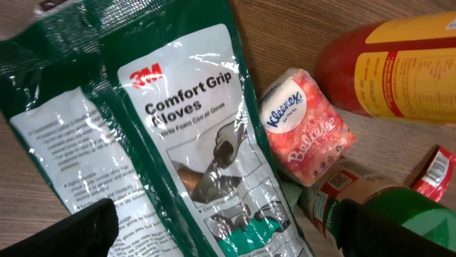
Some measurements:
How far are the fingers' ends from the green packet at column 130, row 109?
7.1 centimeters

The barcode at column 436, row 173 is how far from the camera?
22.3 centimeters

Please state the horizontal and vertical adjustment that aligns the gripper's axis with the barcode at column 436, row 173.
Right by 20.3 centimeters, then down by 6.5 centimeters

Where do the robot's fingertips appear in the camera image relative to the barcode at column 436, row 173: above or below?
Below

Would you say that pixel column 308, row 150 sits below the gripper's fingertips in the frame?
No

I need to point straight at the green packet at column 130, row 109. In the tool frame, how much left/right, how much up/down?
Left by 5.0 centimeters, then up by 2.9 centimeters

